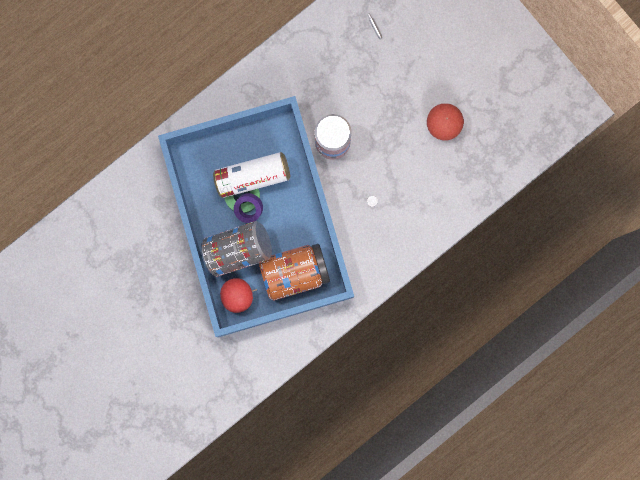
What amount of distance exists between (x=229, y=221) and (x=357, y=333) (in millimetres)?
869

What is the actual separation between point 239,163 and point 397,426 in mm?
838

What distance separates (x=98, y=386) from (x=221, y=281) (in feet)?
0.976

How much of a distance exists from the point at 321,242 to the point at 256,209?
0.140 meters

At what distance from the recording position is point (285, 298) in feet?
8.599

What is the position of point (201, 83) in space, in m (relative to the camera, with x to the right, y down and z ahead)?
(-0.290, -0.383, 3.472)

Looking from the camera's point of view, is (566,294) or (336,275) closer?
(336,275)

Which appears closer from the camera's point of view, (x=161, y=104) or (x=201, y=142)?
(x=201, y=142)

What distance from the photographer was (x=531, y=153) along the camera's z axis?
264.5 centimetres

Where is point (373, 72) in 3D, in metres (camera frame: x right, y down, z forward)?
(0.100, -0.314, 2.658)

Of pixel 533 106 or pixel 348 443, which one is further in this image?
pixel 348 443

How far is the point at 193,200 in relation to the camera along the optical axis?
2636 millimetres

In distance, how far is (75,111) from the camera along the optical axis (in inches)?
136.50

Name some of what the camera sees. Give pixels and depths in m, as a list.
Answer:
- jar (294, 271): 2.545 m
- can (332, 136): 2.525 m

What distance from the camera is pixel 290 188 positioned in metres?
2.638

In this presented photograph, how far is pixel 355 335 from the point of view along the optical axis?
3.420m

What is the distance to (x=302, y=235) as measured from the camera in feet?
8.630

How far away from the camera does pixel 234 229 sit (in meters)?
2.544
